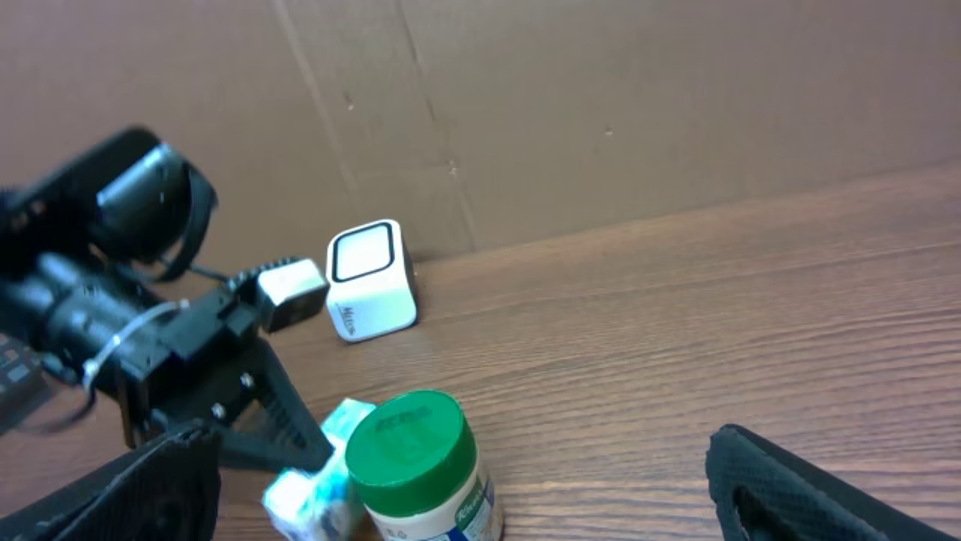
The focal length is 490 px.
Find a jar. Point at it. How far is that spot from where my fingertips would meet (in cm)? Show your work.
Where the fingertips would meet: at (475, 447), depth: about 9.5 cm
Jar: at (422, 481), depth: about 22.6 cm
Forward = object depth - fingertip depth = 22.6 - 9.5 = 13.1 cm
Right of the fingertips: about -2.5 cm
Down from the fingertips: about 6.4 cm
Distance = sqrt(forward^2 + right^2 + down^2) = sqrt(13.1^2 + (-2.5)^2 + 6.4^2) = 14.8 cm
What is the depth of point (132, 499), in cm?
7.1
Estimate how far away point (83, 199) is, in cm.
25.9
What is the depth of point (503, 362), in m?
0.424
